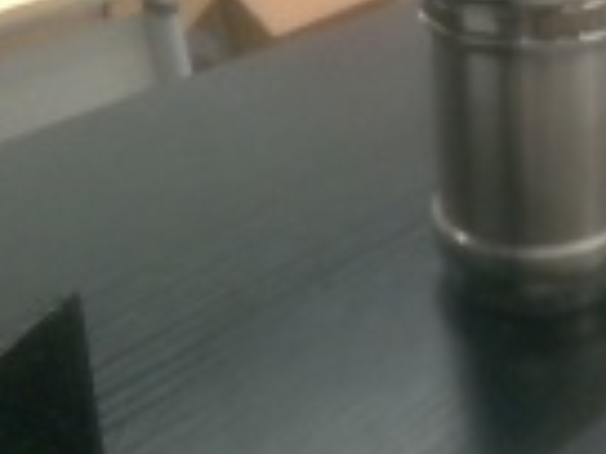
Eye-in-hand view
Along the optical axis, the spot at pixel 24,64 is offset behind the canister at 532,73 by 1589 mm.
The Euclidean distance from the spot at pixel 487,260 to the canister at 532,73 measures 40 mm.
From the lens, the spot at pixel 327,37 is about 342 mm away.
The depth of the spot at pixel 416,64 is 312 mm.
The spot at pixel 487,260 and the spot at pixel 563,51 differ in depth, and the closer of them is the spot at pixel 563,51.
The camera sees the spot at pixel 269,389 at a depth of 183 mm.
